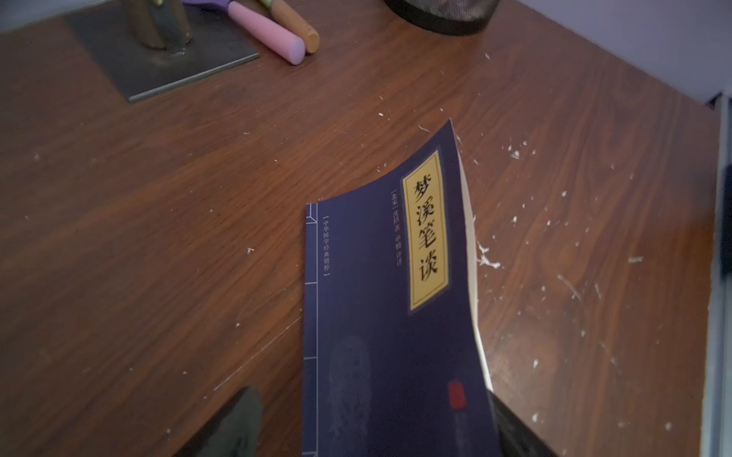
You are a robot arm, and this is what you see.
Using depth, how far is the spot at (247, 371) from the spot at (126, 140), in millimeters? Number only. 216
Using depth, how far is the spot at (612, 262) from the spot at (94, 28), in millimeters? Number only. 573
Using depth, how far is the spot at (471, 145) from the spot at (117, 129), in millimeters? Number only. 342
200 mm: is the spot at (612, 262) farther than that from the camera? Yes.
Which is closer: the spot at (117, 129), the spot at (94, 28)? spot at (117, 129)
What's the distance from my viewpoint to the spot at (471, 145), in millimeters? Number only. 284
